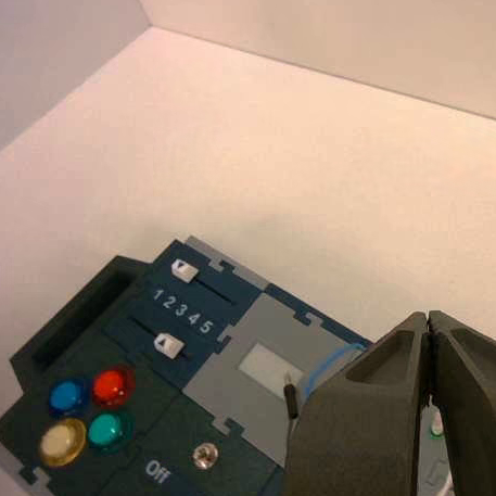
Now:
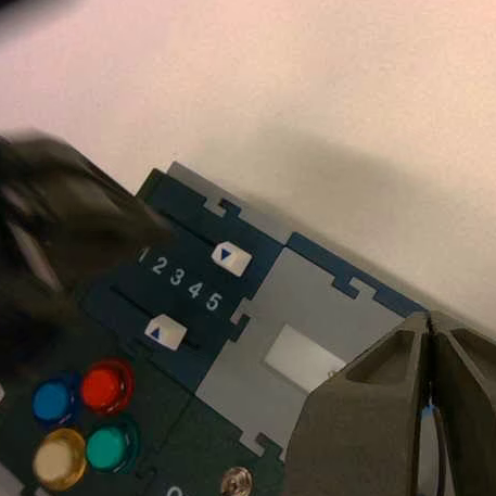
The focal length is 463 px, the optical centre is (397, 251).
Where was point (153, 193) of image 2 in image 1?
[171, 255]
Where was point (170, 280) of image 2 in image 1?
[176, 312]
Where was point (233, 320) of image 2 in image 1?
[219, 339]
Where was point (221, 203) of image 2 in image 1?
[221, 263]
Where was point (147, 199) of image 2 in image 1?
[166, 258]
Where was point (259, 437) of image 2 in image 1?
[227, 421]
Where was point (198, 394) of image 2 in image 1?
[184, 391]
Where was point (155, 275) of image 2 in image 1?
[165, 308]
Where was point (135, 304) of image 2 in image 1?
[145, 328]
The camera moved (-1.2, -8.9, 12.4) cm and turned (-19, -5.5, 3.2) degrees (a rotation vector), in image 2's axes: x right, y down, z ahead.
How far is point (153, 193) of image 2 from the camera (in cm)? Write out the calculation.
Match in image 1: (171, 255)
Lens distortion: small
Without the rotation = (171, 255) rotated by (19, 5.5, -3.2) degrees = (211, 111)
Disparity in y = 111 - 193 = -82 px
Pixels from centre = 111 - 251 = -140 px
Depth = (focal length × move down - pixels from centre × move ahead) / disparity = (463 × (-8.9) - (-140) × 12.4) / (-82) = (-4120.7 - (-1736)) / (-82) = -2384.7 / (-82) = 29.1 cm
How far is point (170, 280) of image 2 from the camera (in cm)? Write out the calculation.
Match in image 1: (176, 312)
Lens distortion: small
Without the rotation = (176, 312) rotated by (19, 5.5, -3.2) degrees = (227, 168)
Disparity in y = 168 - 280 = -112 px
Pixels from centre = 168 - 251 = -83 px
Depth = (focal length × move down - pixels from centre × move ahead) / disparity = (463 × (-8.9) - (-83) × 12.4) / (-112) = (-4120.7 - (-1029.2)) / (-112) = -3091.5 / (-112) = 27.6 cm
